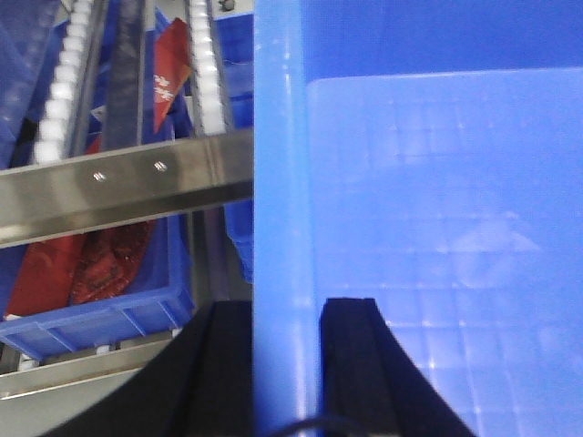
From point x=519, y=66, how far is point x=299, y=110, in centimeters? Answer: around 22.8 cm
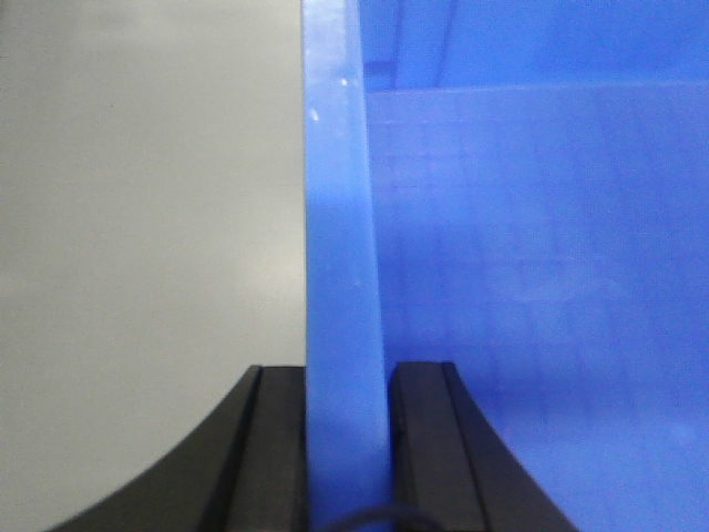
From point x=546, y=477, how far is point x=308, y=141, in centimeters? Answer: around 20.8 cm
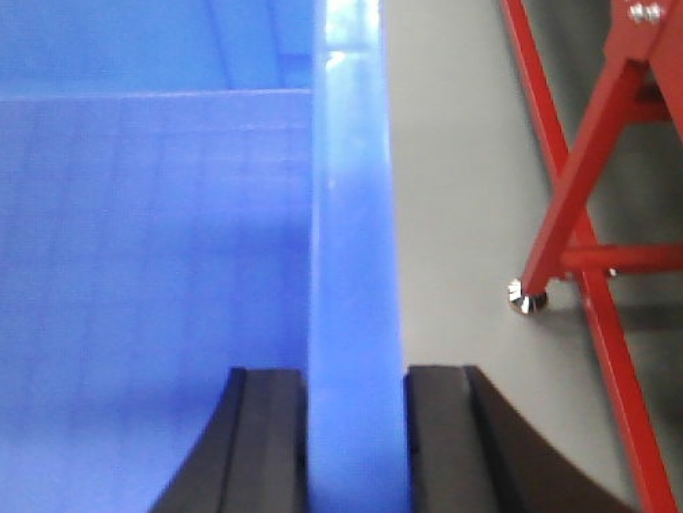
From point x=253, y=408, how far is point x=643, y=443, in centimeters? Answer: around 113.4 cm
